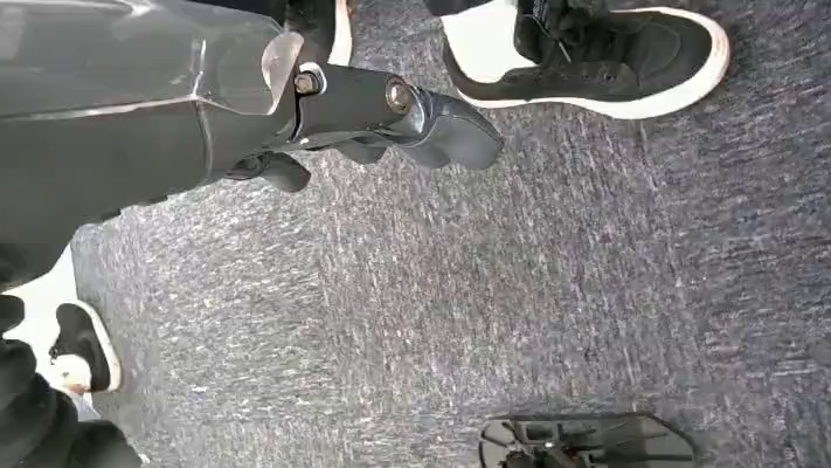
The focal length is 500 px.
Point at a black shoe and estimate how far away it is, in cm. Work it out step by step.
Location: (631, 63)
Endpoints: (445, 45), (724, 69)
Size in pixels = √((724 − 445)² + (69 − 45)²) = 280 px
Real size ≈ 26.3 cm
Depth = focal length × real size ÷ size in pixels = 500 × 26.3 ÷ 280 = 47.0 cm
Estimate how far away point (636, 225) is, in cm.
53.1
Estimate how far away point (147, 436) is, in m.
1.115
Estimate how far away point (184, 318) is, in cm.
101.1
